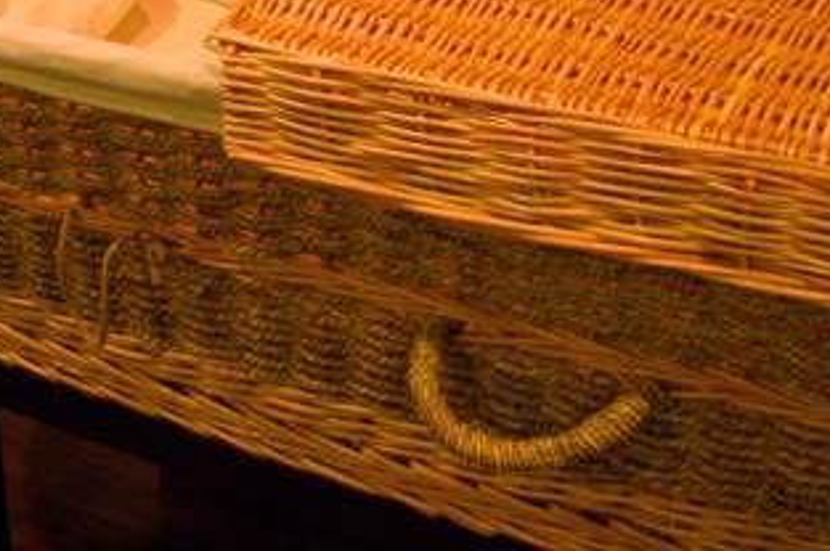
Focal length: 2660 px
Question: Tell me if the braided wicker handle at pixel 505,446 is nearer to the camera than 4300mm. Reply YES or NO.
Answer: YES

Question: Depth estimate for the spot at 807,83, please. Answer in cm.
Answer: 186.9cm

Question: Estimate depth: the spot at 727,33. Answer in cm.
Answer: 193.9cm

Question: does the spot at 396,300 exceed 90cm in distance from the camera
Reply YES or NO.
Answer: YES

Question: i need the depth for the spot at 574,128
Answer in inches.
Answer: 71.9in

